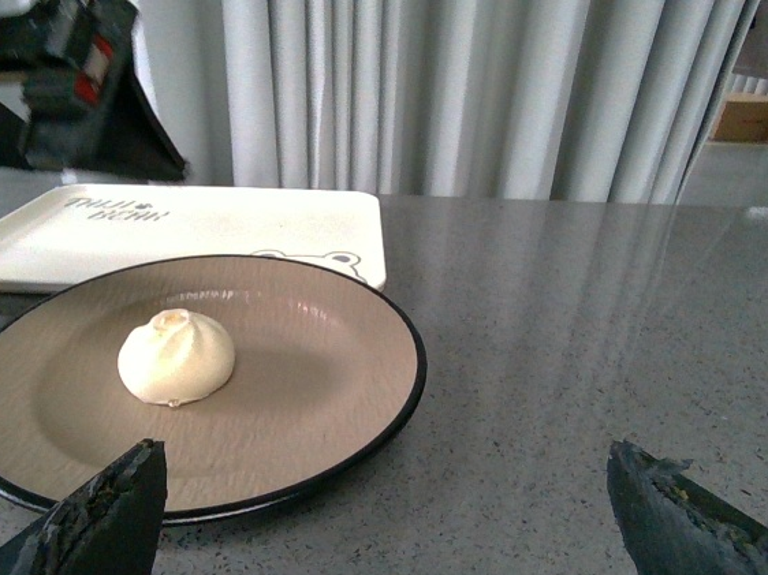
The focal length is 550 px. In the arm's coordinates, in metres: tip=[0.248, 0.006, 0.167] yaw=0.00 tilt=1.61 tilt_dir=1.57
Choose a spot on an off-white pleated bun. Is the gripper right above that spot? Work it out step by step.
Off-white pleated bun: at (174, 358)
Spot straight below the gripper: below the image
Gap right in the image ≈ -0.086 m
Gap up in the image ≈ 0.150 m
Image right, in the arm's axes = (cos(yaw), sin(yaw)) = (cos(0.00), sin(0.00)) = (1.000, 0.000)
Image up, in the arm's axes = (-sin(yaw), cos(yaw)) = (0.000, 1.000)
Move = gap right × image right + gap up × image up = -0.086 × (1.000, 0.000) + 0.150 × (0.000, 1.000) = (-0.086, 0.150) m
Goal = tip + move = (0.248, 0.006) + (-0.086, 0.150) = (0.162, 0.156) m
Distance to move = √((-0.086)² + 0.150²) = 0.173 m
Lined up (within 0.02 m)? 0.173 ≥ 0.02, so no
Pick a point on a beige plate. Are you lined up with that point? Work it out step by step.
Beige plate: at (302, 369)
Spot straight below the gripper: below the image
Gap right in the image ≈ -0.026 m
Gap up in the image ≈ 0.183 m
Image right, in the arm's axes = (cos(yaw), sin(yaw)) = (cos(0.00), sin(0.00)) = (1.000, 0.000)
Image up, in the arm's axes = (-sin(yaw), cos(yaw)) = (0.000, 1.000)
Move = gap right × image right + gap up × image up = -0.026 × (1.000, 0.000) + 0.183 × (0.000, 1.000) = (-0.026, 0.183) m
Goal = tip + move = (0.248, 0.006) + (-0.026, 0.183) = (0.222, 0.189) m
Distance to move = √((-0.026)² + 0.183²) = 0.185 m
Lined up (within 0.02 m)? 0.185 ≥ 0.02, so no
